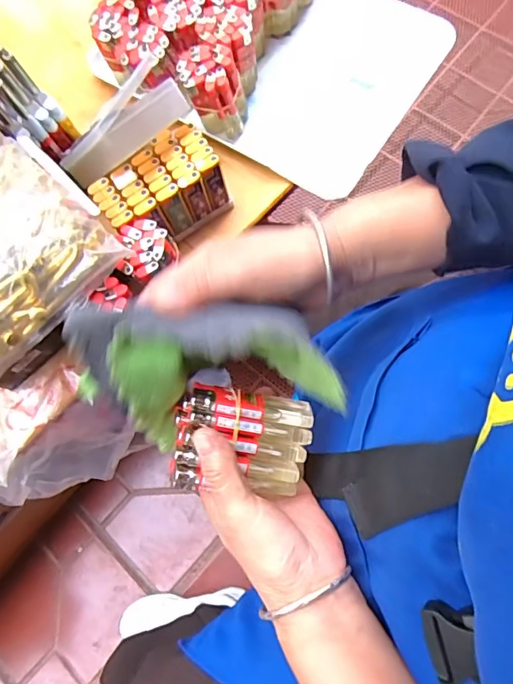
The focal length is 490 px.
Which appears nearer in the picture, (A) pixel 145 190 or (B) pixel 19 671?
(A) pixel 145 190

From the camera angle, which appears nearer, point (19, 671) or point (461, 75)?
point (19, 671)

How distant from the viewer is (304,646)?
266 millimetres

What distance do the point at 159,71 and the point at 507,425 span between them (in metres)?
0.499

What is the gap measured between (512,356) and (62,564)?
3.402 ft

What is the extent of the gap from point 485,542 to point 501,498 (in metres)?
0.017

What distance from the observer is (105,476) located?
0.642 meters

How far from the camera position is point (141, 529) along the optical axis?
96.5 centimetres

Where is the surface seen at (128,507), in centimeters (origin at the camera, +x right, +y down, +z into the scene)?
(-26.2, 33.8, 99.0)

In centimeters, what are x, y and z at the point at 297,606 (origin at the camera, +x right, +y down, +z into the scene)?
(2.3, 14.8, 27.2)

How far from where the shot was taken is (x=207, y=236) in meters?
0.541

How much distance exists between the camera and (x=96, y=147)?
17.81 inches

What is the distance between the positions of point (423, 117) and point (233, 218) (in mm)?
832

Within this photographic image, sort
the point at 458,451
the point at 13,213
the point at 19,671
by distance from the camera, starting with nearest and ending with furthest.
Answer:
the point at 458,451 < the point at 13,213 < the point at 19,671

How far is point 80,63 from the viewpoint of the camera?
624mm

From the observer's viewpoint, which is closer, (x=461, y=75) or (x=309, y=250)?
(x=309, y=250)

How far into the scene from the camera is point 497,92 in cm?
116.4

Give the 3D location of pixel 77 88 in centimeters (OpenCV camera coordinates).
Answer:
(-23.3, -33.0, 63.1)

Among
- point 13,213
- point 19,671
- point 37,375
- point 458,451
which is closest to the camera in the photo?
point 458,451

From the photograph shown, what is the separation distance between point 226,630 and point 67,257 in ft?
1.276

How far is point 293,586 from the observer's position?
0.274 m

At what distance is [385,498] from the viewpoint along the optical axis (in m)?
0.269

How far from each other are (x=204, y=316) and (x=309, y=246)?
7.6cm
